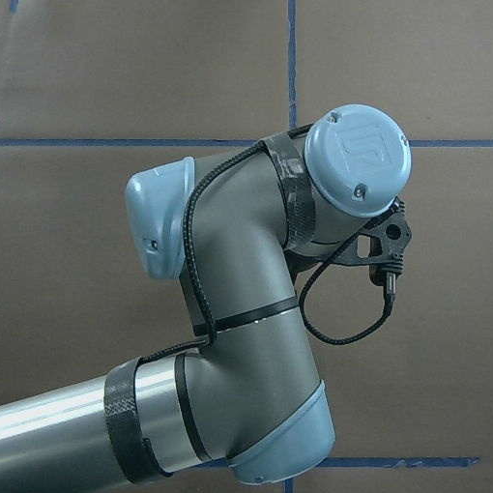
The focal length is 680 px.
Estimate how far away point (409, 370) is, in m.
0.795
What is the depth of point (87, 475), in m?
0.436
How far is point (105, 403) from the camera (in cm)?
43.9
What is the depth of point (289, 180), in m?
0.458
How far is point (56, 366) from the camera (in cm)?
79.1
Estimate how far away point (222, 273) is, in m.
0.439
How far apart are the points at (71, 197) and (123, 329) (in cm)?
18.7
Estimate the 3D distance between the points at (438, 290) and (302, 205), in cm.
41.3
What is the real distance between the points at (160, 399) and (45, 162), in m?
0.553
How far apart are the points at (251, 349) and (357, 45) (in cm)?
62.5
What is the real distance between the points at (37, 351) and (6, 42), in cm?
44.3
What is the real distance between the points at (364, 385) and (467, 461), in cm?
14.1
